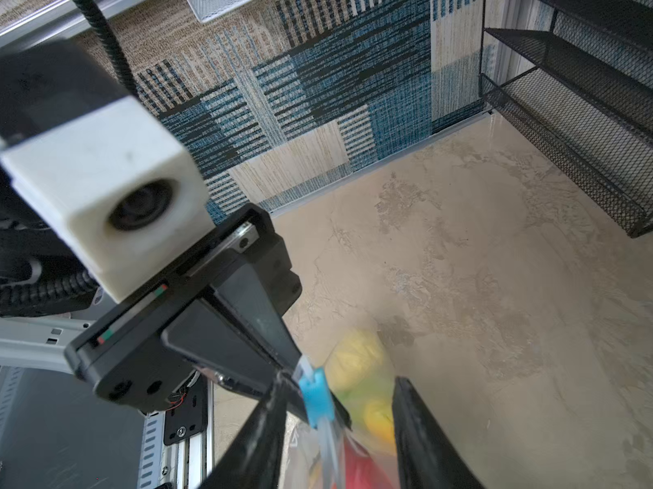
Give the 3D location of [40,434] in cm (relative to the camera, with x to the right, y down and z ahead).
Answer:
(-52.2, 32.5, 53.5)

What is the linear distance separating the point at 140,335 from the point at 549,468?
410 mm

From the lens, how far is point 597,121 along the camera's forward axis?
1.378 ft

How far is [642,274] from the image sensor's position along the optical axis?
34.3cm

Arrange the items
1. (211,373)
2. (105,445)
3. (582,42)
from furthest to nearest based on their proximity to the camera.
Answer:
(105,445) > (582,42) > (211,373)

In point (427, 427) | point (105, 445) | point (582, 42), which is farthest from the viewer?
point (105, 445)

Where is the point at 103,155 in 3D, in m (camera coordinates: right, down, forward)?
(-0.053, -0.020, 0.068)

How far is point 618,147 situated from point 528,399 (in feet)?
1.279

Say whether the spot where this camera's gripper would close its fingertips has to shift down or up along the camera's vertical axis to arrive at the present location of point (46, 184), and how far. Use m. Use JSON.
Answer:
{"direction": "up", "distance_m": 0.061}

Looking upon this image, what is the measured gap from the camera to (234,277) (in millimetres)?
130

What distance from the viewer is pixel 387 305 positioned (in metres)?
0.439

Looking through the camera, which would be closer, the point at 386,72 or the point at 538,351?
the point at 538,351

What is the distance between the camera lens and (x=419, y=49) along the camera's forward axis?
0.504 m

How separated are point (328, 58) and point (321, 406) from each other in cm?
52.3

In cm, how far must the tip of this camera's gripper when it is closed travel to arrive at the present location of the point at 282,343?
3.4

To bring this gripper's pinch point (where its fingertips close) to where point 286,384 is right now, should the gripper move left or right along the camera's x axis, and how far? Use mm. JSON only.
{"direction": "left", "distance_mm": 18}

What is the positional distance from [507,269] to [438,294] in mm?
106

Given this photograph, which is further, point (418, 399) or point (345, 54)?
point (345, 54)

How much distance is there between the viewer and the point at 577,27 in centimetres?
40.0

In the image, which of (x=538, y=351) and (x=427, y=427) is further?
(x=538, y=351)

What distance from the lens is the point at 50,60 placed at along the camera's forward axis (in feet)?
0.225

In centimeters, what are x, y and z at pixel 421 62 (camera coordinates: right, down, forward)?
(18.5, -33.2, 52.1)

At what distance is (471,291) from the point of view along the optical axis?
1.332 ft

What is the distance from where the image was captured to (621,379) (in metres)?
0.303

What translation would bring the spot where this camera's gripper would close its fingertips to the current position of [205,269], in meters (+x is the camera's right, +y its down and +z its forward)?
(-0.061, -0.038, 0.039)

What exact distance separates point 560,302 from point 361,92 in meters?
0.469

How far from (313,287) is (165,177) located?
427 millimetres
